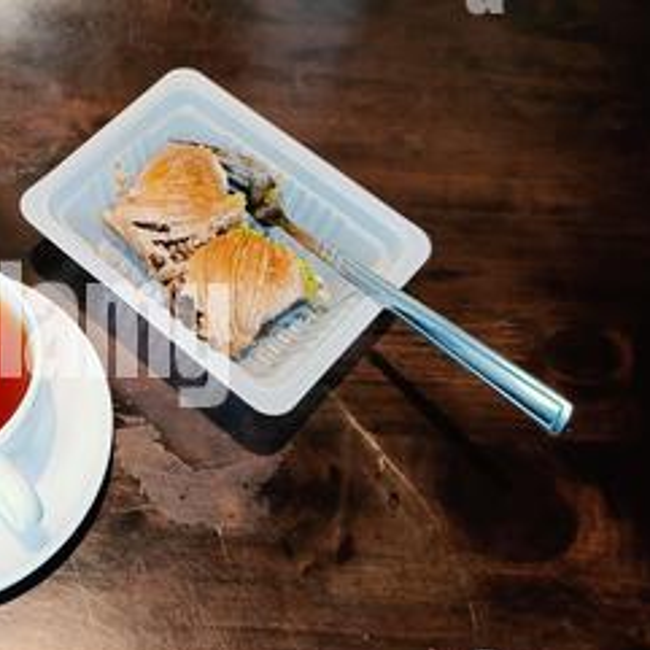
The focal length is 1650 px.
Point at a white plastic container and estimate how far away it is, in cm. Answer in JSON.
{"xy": [303, 200], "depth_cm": 74.9}
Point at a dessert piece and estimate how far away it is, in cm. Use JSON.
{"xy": [176, 209], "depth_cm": 72.6}
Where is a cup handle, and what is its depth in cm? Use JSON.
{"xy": [12, 497], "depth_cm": 62.3}
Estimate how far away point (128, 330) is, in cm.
72.7
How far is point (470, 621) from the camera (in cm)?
67.6
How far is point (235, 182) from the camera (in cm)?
74.0
